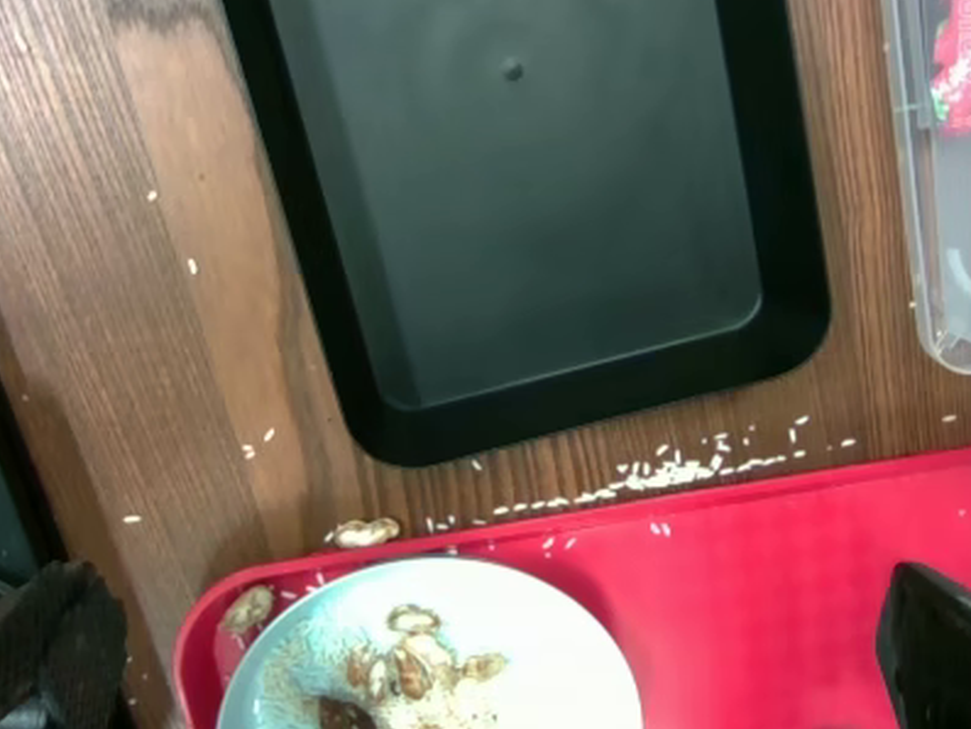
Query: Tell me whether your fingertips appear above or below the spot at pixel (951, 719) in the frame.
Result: The fingertips appear above the spot at pixel (951, 719) in the frame.
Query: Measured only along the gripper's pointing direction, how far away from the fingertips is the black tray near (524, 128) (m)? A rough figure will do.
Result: Estimated 0.25 m.
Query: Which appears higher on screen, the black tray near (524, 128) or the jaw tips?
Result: The black tray near (524, 128) is higher in the photo.
